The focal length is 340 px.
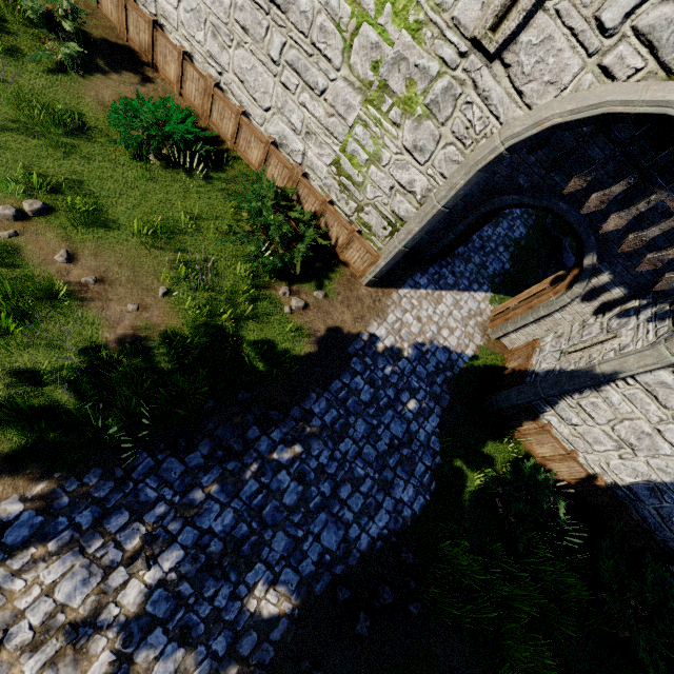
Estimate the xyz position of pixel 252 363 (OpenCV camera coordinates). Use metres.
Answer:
(-1.77, 0.56, 7.05)

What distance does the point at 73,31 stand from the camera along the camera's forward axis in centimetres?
784

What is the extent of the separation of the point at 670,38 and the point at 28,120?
424 inches

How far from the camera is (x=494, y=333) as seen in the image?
1086 cm

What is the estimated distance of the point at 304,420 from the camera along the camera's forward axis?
7070mm

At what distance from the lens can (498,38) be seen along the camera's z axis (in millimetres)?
4973

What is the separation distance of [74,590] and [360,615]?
452 centimetres

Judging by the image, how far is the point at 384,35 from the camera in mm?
5875

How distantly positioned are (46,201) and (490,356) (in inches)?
459

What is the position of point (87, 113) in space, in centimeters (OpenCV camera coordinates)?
(-565, -508, 765)

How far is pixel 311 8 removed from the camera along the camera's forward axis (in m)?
6.28

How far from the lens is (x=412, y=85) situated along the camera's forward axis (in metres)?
6.07

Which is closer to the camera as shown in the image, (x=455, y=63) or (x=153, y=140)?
(x=455, y=63)

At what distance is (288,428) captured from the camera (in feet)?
22.5

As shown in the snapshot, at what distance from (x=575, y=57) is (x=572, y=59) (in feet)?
0.12

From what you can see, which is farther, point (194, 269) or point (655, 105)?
point (194, 269)

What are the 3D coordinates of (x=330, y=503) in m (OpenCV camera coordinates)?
(-0.13, 3.28, 6.63)

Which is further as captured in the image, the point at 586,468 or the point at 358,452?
the point at 586,468

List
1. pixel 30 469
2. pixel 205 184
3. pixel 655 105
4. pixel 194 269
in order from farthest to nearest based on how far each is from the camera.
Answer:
pixel 205 184
pixel 194 269
pixel 30 469
pixel 655 105

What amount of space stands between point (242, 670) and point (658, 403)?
904 centimetres

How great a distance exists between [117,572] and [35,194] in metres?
6.85

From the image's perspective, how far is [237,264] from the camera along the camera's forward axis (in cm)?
783

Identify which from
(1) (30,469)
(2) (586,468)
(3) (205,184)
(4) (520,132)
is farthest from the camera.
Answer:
(2) (586,468)
